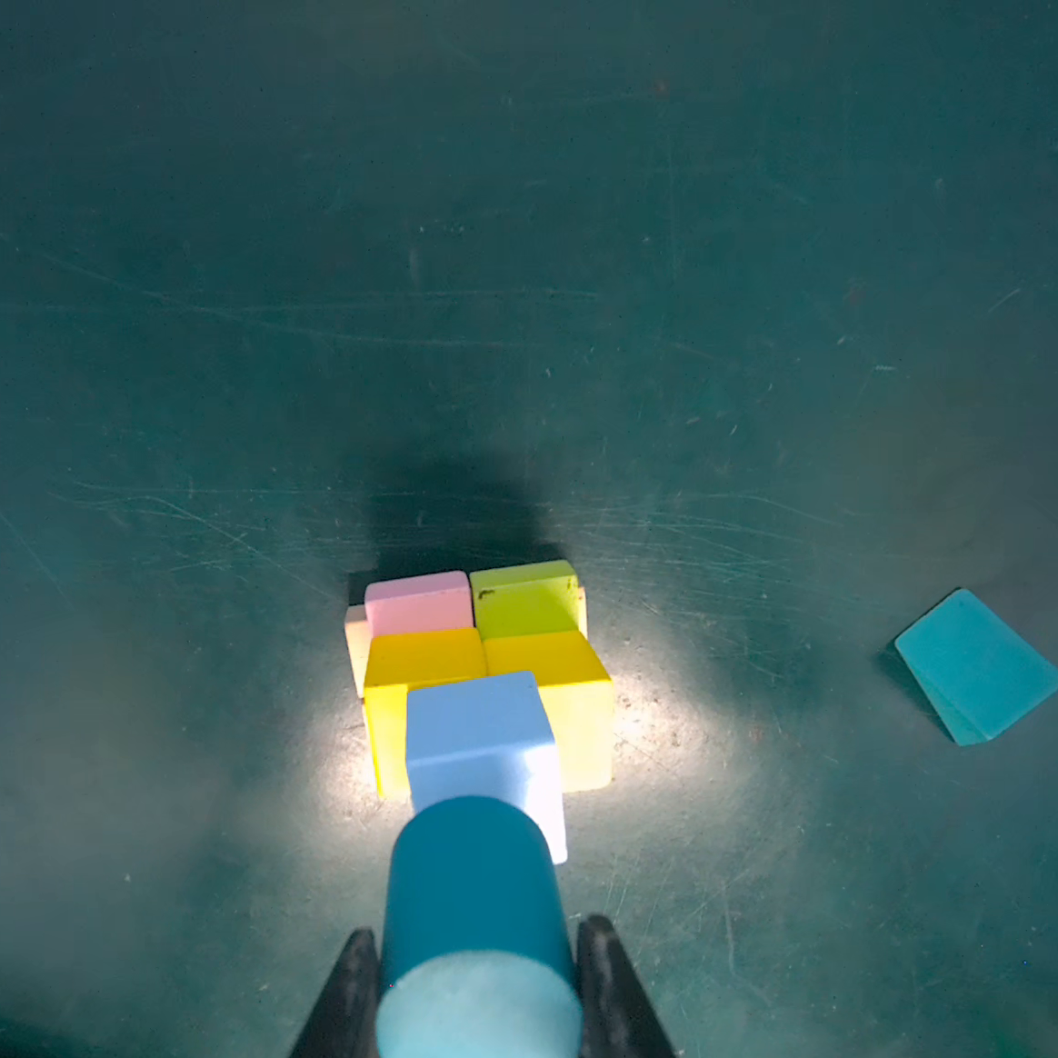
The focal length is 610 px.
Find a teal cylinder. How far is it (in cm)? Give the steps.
Position in the image: (477, 1009)
Opposite edges: (384, 943), (569, 943)
Apparent size = 569 - 384 = 185 px
Physical size ~ 2.7 cm
Distance from the camera = focal length * physical size / apparent size = 610 * 2.7 / 185 = 8.9 cm
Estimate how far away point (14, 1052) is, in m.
0.25
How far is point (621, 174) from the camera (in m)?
0.17
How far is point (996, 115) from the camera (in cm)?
16.8
